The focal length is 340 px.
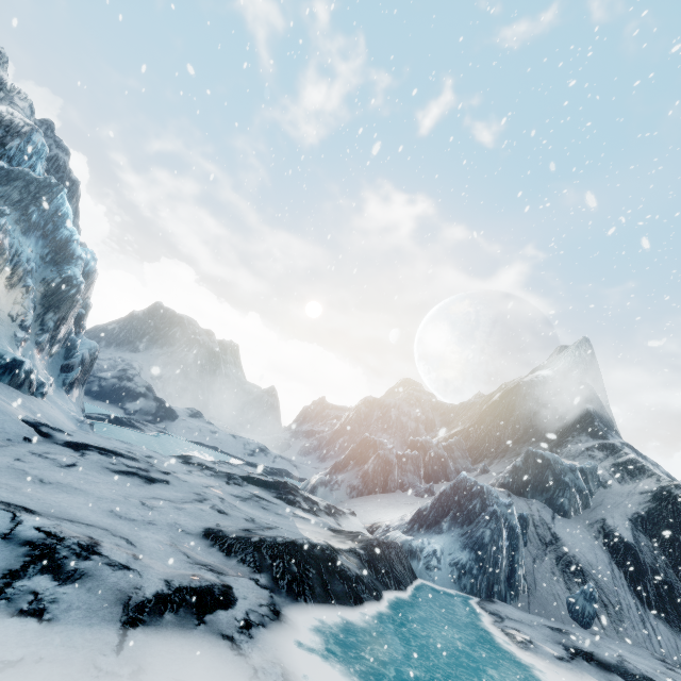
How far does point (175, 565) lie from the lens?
7.93 m

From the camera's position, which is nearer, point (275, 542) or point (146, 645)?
point (146, 645)

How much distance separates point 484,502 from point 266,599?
1866cm

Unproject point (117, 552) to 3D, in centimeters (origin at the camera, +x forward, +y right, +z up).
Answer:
(733, -480, -457)

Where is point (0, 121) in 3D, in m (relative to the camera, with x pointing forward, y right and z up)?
(23.56, -23.53, 15.13)

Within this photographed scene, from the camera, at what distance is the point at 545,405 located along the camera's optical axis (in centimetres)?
4509

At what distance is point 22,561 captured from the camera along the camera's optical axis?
238 inches

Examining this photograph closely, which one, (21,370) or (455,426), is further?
(455,426)

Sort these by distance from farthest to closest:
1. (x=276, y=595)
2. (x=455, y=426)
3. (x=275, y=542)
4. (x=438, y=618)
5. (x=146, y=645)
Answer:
(x=455, y=426) > (x=438, y=618) > (x=275, y=542) > (x=276, y=595) > (x=146, y=645)

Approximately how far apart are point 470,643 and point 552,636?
194 inches

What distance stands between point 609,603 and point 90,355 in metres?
38.1

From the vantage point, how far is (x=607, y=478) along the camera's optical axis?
1144 inches

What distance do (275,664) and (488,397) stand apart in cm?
5272

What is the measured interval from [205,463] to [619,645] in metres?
24.1

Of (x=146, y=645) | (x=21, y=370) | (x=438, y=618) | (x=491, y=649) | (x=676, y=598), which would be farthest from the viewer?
(x=676, y=598)

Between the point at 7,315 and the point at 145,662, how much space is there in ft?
75.3

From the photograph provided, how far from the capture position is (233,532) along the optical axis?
444 inches

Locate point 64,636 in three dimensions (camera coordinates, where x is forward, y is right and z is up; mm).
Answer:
(4996, -4052, -4348)

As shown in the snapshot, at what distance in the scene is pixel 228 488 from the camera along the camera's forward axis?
752 inches

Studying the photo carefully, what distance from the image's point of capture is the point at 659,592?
19.1 metres

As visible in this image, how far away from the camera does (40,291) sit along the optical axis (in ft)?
74.4

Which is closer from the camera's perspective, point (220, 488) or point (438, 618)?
point (438, 618)

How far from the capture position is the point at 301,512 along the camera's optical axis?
64.4ft
